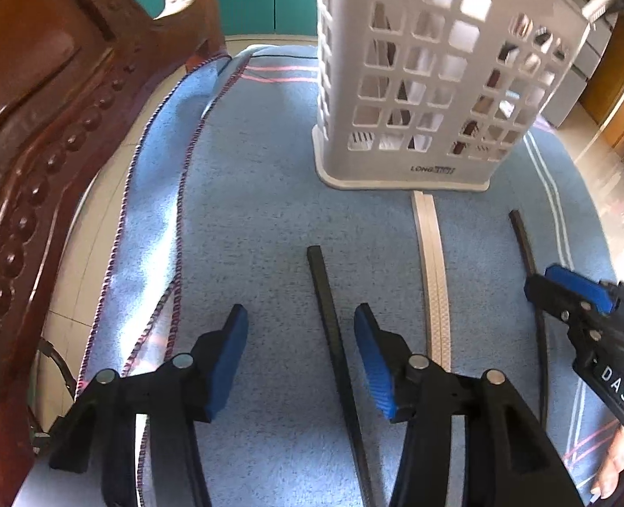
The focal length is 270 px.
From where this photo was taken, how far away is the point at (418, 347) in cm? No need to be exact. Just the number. 12
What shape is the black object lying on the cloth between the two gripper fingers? It is a long, thin, straight stick shape.
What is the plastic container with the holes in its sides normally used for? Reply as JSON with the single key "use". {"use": "holding and storing small items"}
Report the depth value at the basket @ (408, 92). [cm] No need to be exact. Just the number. 10
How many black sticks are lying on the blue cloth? Two black sticks
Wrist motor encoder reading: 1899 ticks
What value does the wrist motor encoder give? The wrist motor encoder reads 1899 ticks.
